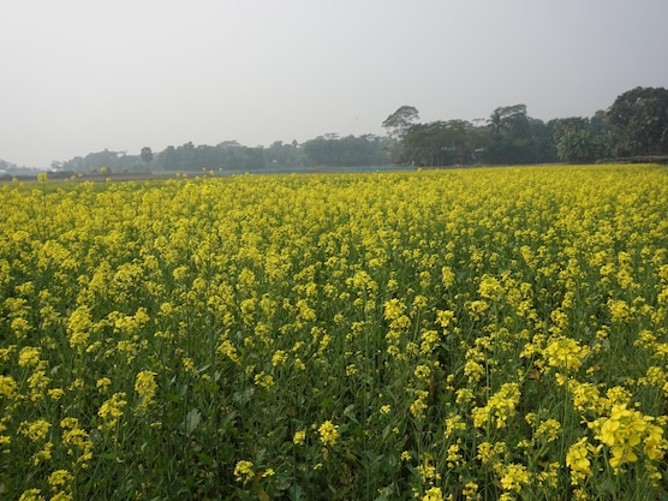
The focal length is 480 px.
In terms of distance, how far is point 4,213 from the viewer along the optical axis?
354 inches

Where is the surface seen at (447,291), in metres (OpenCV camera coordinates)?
(1.33, 0.48, 5.64)

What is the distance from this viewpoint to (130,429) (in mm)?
2760

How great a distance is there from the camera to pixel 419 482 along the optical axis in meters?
2.36

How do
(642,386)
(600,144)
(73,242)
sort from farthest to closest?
(600,144) > (73,242) > (642,386)

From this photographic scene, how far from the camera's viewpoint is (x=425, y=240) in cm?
715

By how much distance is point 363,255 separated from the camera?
259 inches

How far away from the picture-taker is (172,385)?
334 cm

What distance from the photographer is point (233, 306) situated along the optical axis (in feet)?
14.2

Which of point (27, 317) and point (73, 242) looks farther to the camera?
point (73, 242)

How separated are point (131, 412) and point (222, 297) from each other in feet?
5.00

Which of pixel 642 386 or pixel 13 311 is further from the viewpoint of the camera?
pixel 13 311

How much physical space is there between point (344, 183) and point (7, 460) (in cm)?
1851

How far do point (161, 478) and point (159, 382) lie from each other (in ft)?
3.09

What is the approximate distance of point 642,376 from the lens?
129 inches

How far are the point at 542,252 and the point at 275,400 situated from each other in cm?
431

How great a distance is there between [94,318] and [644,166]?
35.7 metres

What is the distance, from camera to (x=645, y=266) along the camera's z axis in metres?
5.98

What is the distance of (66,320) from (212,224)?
18.9 ft

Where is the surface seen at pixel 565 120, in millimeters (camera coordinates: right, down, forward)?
(32702, -18346, 67899)

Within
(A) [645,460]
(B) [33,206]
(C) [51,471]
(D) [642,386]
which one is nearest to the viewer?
(A) [645,460]

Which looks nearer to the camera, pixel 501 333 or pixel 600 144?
pixel 501 333

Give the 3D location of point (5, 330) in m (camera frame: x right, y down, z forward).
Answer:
(-2.79, 0.68, 4.10)
